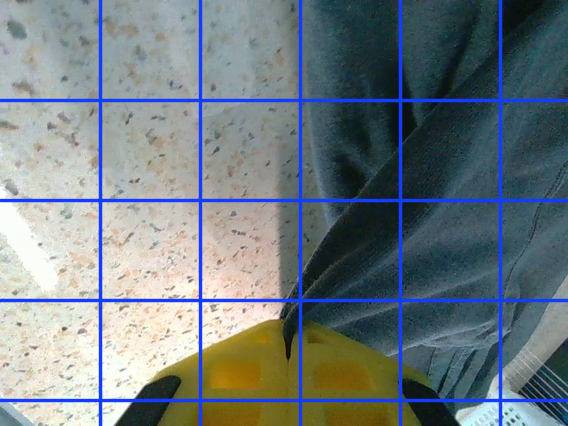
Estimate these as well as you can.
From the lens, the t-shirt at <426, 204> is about 0.129 m away.
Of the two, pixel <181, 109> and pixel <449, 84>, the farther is pixel <449, 84>.
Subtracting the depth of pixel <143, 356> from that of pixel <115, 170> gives -0.054 m.
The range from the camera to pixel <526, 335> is 0.357 m.
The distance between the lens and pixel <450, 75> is 0.133 m.
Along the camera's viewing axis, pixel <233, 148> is 0.117 m out.
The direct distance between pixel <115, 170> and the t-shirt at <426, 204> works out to 0.108 m.
